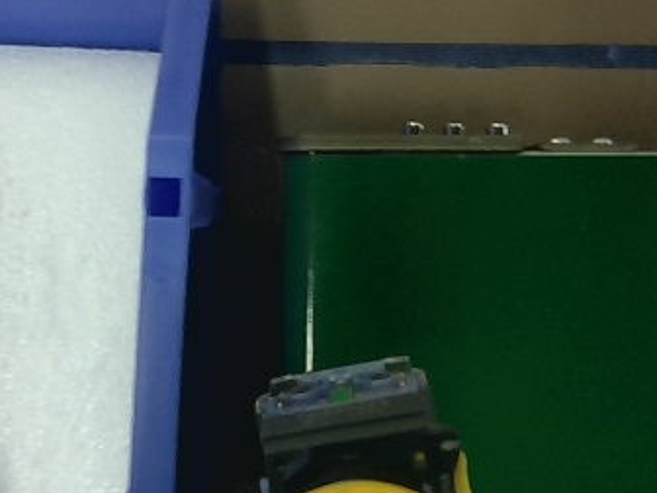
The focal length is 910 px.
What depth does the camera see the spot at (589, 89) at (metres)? Maybe 0.38 m.
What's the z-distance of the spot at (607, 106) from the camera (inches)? Estimated at 15 in.
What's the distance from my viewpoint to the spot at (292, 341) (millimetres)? Looks like 304 mm.
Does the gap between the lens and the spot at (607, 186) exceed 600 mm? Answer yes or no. no
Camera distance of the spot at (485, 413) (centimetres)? Close to 31 cm.
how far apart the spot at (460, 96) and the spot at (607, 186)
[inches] 3 in
